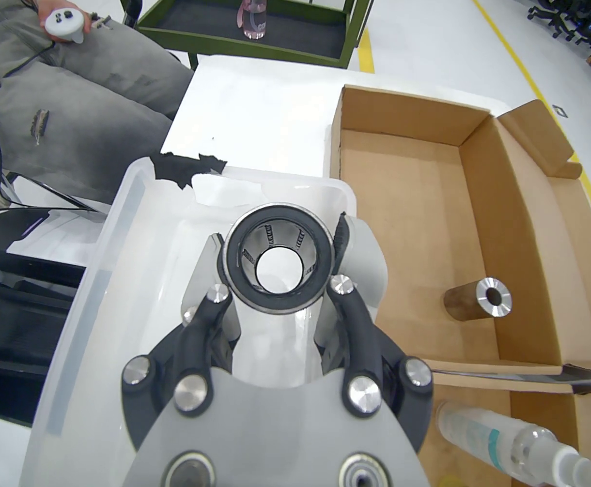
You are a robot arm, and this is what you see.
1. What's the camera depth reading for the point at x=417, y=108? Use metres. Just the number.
0.306
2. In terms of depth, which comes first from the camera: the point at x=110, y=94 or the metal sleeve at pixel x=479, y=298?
metal sleeve at pixel x=479, y=298
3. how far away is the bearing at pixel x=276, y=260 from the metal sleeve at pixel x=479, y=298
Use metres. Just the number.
0.211
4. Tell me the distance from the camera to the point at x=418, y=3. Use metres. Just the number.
1.844
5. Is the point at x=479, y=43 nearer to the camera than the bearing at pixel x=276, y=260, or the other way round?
bearing at pixel x=276, y=260
